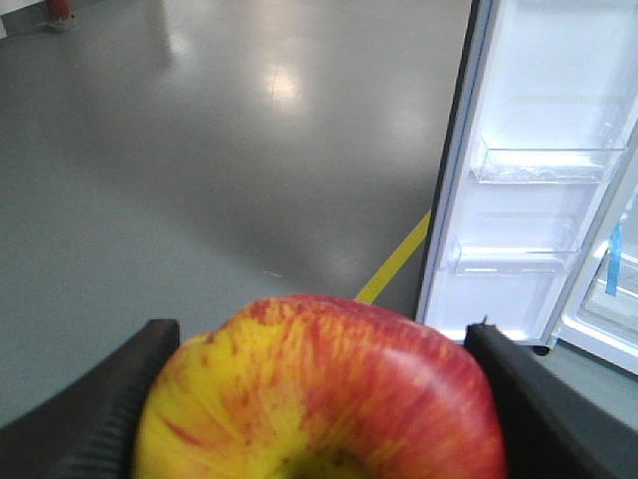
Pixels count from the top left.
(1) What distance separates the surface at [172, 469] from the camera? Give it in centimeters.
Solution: 9 centimeters
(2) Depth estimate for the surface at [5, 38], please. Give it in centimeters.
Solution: 312 centimeters
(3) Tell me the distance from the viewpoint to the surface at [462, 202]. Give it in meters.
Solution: 1.20 meters
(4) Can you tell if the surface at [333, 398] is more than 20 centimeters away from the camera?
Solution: no
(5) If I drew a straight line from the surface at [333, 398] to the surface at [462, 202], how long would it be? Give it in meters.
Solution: 1.15 meters
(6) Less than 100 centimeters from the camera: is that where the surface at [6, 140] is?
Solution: no
